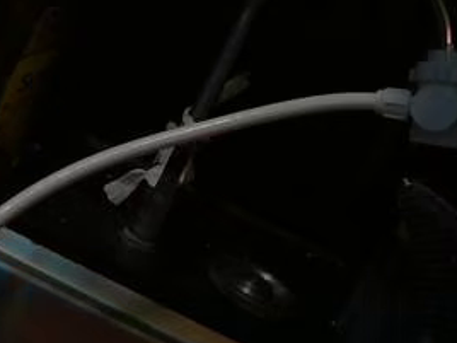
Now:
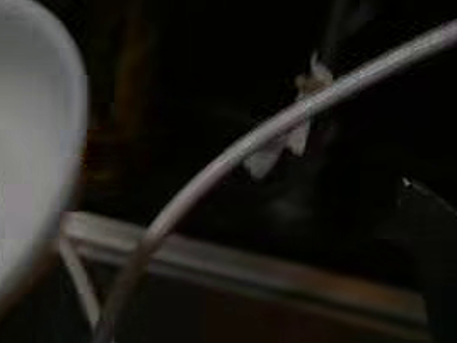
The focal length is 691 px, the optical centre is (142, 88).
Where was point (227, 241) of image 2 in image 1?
[69, 253]
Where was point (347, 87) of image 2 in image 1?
[200, 129]
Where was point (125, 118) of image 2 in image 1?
[7, 120]
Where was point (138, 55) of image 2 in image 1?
[35, 66]
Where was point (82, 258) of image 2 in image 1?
out of view
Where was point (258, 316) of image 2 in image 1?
[78, 326]
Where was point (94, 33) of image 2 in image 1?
[1, 35]
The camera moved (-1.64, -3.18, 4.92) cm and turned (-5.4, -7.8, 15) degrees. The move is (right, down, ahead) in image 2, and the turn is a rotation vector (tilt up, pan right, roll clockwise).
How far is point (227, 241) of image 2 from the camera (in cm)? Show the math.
Match in image 1: (69, 253)
Lens distortion: small
Corrected for the turn = (69, 253) rotated by (5.4, 7.8, -15) degrees = (199, 187)
Shift in y = 187 - 241 = -54 px
Pixels from centre = 187 - 88 = 99 px
Depth = (focal length * move down - pixels from centre * move ahead) / shift = (691 * (-3.18) - 99 * 4.92) / (-54) = (-2197.38 - 487.08) / (-54) = -2684.46 / (-54) = 49.7 cm
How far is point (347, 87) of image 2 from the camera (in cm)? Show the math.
Match in image 1: (200, 129)
Lens distortion: small
Corrected for the turn = (200, 129) rotated by (5.4, 7.8, -15) degrees = (296, 35)
Shift in y = 35 - 87 = -52 px
Pixels from centre = 35 - 88 = -53 px
Depth = (focal length * move down - pixels from centre * move ahead) / shift = (691 * (-3.18) - (-53) * 4.92) / (-52) = (-2197.38 - (-260.76)) / (-52) = -1936.62 / (-52) = 37.2 cm
